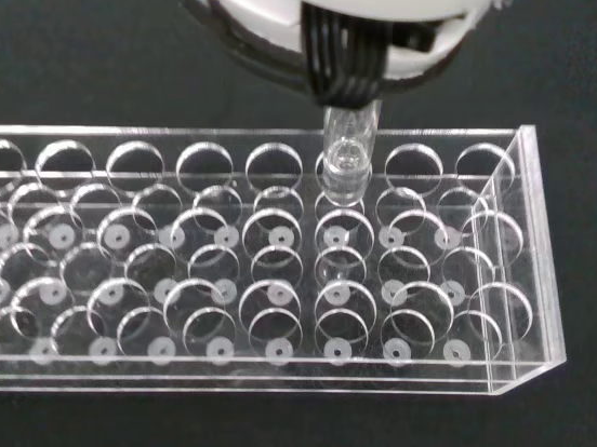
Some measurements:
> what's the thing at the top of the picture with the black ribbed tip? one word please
gripper
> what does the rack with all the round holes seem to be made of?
it looks like clear plastic, probably acrylic.
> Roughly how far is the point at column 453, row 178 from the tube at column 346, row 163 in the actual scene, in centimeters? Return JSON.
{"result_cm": 10.0}
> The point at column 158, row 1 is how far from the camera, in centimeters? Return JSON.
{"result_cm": 33.4}
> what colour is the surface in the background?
it's a very dark grey, almost black.
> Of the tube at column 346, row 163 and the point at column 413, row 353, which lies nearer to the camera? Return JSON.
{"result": "tube at column 346, row 163"}
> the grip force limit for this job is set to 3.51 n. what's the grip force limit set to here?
the grip force limit is 3.51 n.
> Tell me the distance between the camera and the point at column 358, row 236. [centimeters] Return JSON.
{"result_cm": 28.5}
